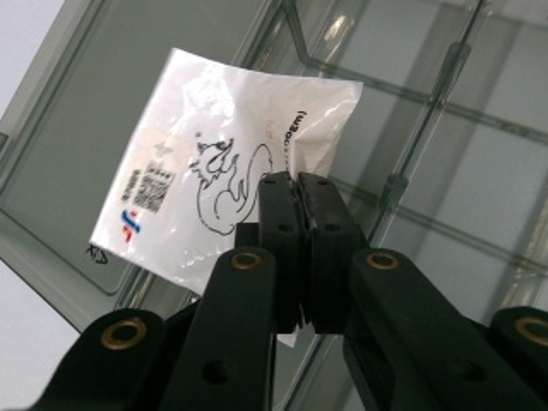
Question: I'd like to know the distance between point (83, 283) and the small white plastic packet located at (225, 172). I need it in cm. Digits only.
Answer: 11.0

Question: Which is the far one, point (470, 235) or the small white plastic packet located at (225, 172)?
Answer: point (470, 235)

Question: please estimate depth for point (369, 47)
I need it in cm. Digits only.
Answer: 16.7

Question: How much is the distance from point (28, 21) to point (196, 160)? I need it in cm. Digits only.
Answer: 19.3

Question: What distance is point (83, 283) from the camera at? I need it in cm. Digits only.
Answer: 17.3

